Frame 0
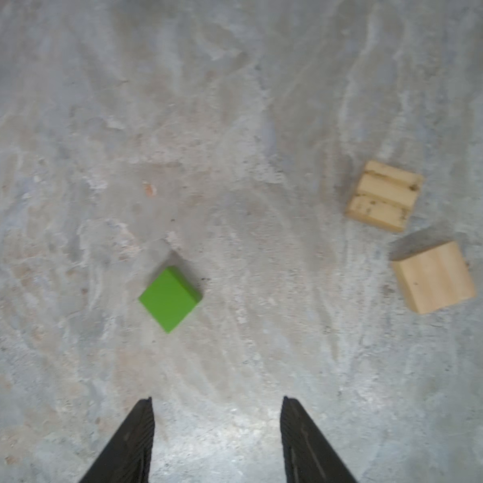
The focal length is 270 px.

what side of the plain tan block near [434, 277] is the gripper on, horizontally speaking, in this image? left
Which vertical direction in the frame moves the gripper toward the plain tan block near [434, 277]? up
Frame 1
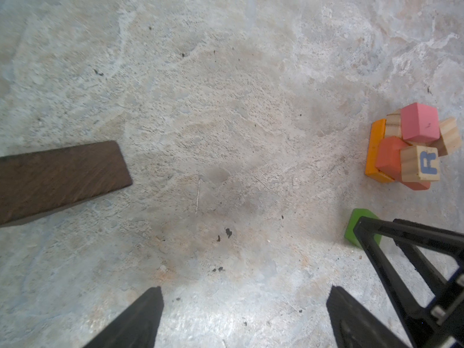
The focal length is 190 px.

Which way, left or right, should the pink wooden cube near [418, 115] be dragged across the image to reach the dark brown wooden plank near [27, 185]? left
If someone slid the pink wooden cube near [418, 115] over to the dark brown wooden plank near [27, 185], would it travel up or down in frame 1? down
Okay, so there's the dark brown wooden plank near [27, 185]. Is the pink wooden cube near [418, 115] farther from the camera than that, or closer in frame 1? farther
